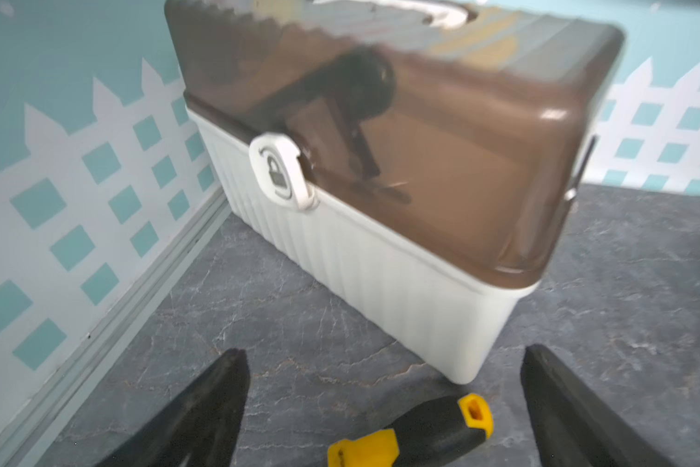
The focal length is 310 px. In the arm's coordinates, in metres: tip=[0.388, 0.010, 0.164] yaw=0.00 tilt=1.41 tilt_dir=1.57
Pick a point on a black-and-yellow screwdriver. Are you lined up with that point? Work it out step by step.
Black-and-yellow screwdriver: at (411, 441)
Going straight down, the gripper lands: below the picture
Gap right in the picture ≈ 0.019 m
Gap up in the picture ≈ 0.022 m
Picture right, in the arm's axes = (cos(yaw), sin(yaw)) = (cos(0.00), sin(0.00)) = (1.000, 0.000)
Picture up, in the arm's axes = (-sin(yaw), cos(yaw)) = (0.000, 1.000)
Move = gap right × picture right + gap up × picture up = 0.019 × (1.000, 0.000) + 0.022 × (0.000, 1.000) = (0.019, 0.022) m
New position = tip + move = (0.388, 0.010) + (0.019, 0.022) = (0.407, 0.032) m
Length of the move = √(0.019² + 0.022²) = 0.029 m
Lined up (within 0.02 m)? 0.029 ≥ 0.02, so no
